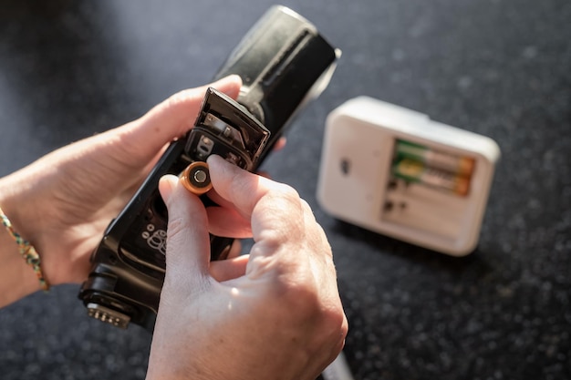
How long is it, the aa battery @ (435,158)? Roughly is fine. Answer in a sentence.
My estimate is 49 millimetres.
I want to know how far the aa battery @ (435,158) is from the camera. Roughly is fine. Tell me briefly.
Approximately 654 millimetres.
For a two-finger grasp, how wide is the white battery charger @ (405,175)? Roughly is fine. Answer in a sentence.
It measures about 76 millimetres.
